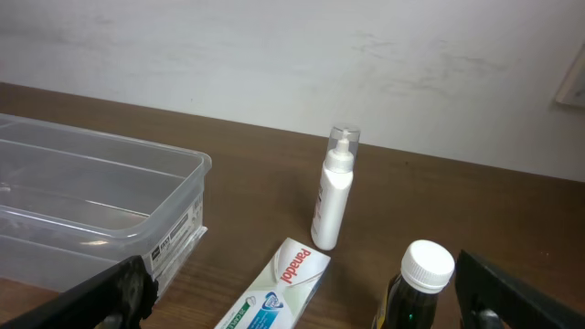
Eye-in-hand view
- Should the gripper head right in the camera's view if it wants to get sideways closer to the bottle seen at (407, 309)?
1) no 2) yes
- 2
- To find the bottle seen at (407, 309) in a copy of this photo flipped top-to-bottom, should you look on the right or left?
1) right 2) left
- 1
